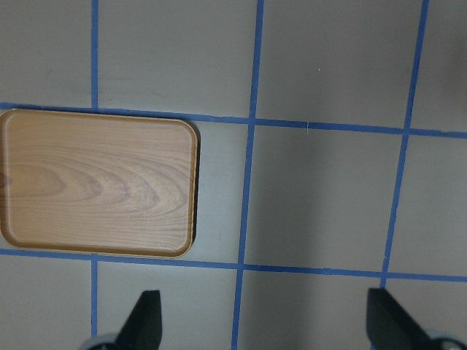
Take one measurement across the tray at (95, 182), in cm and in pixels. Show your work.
Actual size: about 22.1 cm
Opposite edges: (91, 251), (100, 115)
Size in the image = sqrt((100 - 91)^2 + (251 - 115)^2) = 136 px
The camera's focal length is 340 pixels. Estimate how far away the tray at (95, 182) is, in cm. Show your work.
Distance = focal length * actual size / size in the image = 340 * 22.1 / 136 = 55.3 cm
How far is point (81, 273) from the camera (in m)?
0.560
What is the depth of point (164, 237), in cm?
54.9
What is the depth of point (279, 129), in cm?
52.5
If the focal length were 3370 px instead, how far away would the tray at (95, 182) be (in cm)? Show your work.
Distance = focal length * actual size / size in the image = 3370 * 22.1 / 136 = 547.6 cm
